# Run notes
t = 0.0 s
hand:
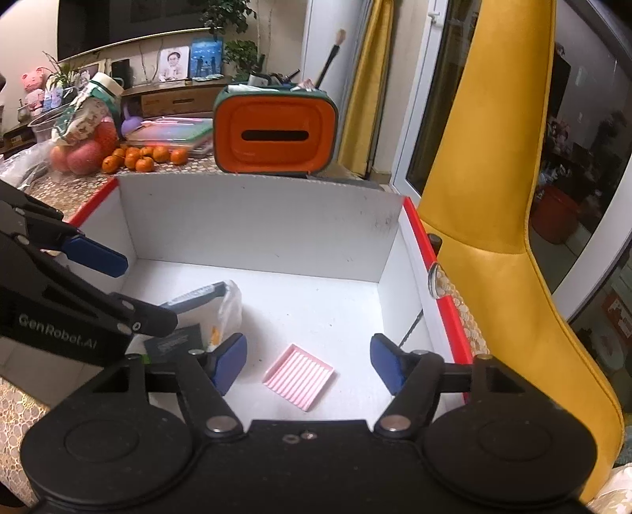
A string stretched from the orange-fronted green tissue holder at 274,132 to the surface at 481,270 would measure three hundred forty-nine millimetres.
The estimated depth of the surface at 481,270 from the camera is three hundred forty-four millimetres.
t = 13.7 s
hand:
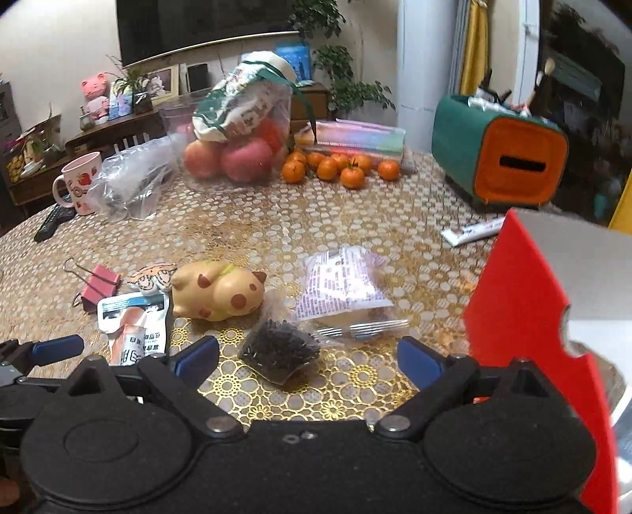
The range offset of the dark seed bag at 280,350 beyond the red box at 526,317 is fifty-one millimetres.
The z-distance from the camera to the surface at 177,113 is three hundred seventy-four millimetres.
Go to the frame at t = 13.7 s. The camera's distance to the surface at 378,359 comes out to two hundred seven millimetres.
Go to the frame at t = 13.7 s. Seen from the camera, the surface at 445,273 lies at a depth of two hundred seventy-three millimetres.
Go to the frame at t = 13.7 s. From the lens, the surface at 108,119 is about one thousand four hundred forty-one millimetres away.
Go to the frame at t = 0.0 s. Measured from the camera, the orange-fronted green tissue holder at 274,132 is three hundred ninety-nine millimetres away.
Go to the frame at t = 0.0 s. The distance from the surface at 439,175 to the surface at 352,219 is two hundred nineteen millimetres.
